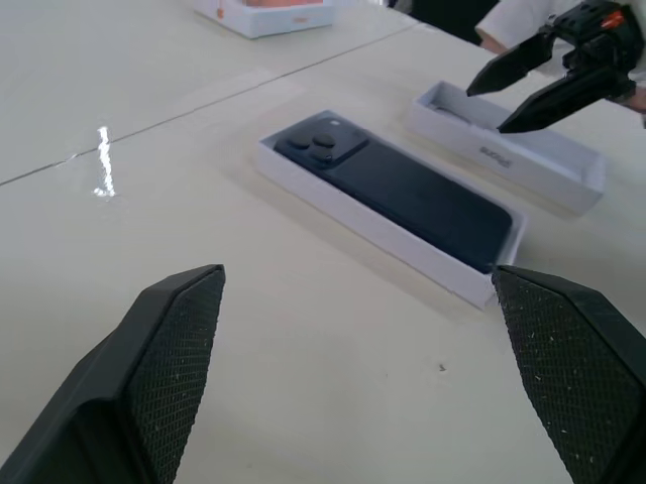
- the spot at pixel (423,277) depth from viewpoint: 24 cm
- camera-to-spot at pixel (438,275) distance: 24 cm
- sensor-to-spot at pixel (117,132) distance: 27 cm
- the spot at pixel (434,185) depth (from camera): 28 cm
- estimated depth of the spot at pixel (183,300): 8 cm
- distance the spot at pixel (117,132) to the spot at pixel (183,300): 24 cm
- the spot at pixel (199,102) distance to camera: 32 cm
- camera-to-spot at pixel (477,296) distance: 23 cm
